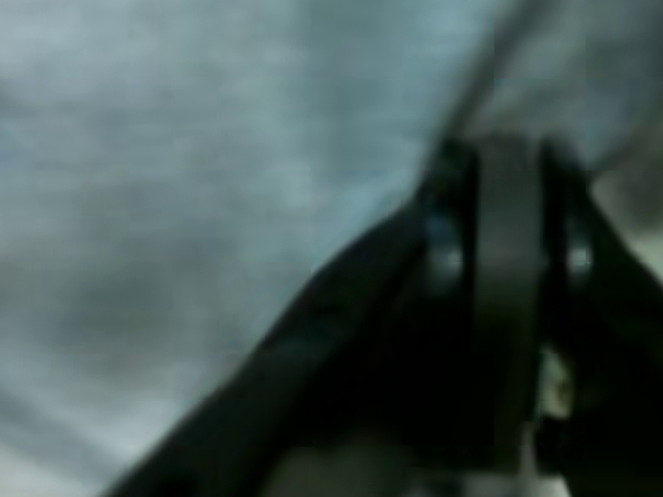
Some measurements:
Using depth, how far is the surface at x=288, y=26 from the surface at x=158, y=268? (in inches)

1.5 in

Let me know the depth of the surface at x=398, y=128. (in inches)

Approximately 4.6 in.

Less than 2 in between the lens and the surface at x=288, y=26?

No.

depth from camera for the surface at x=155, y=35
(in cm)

Estimated at 11.3 cm.

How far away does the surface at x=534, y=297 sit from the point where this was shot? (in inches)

Roughly 3.6 in from the viewpoint.

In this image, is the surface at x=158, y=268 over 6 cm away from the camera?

Yes.

